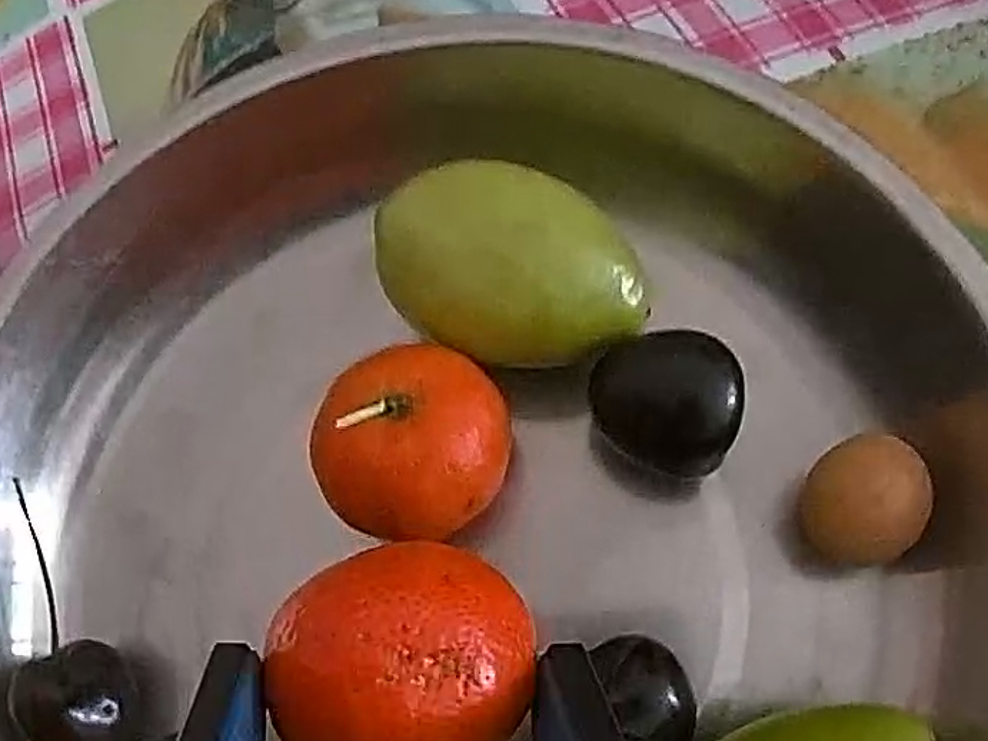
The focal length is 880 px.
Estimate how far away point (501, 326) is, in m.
0.156
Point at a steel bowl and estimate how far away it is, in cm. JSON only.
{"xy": [135, 386], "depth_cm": 19.5}
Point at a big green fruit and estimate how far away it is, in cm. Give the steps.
Position in the image: (501, 258)
Edge pixels: (376, 263), (639, 263)
Size in the image = 639 - 376 = 263 px
Physical size ~ 4.9 cm
Depth = focal length * physical size / size in the image = 880 * 4.9 / 263 = 16.4 cm
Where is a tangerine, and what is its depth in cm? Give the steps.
Position in the image: (405, 651)
Edge pixels: (276, 728), (523, 605)
Size in the image = sqrt((523 - 276)**2 + (728 - 605)**2) = 276 px
Physical size ~ 3.7 cm
Depth = focal length * physical size / size in the image = 880 * 3.7 / 276 = 11.8 cm
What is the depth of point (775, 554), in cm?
15.8
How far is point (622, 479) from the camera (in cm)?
17.0
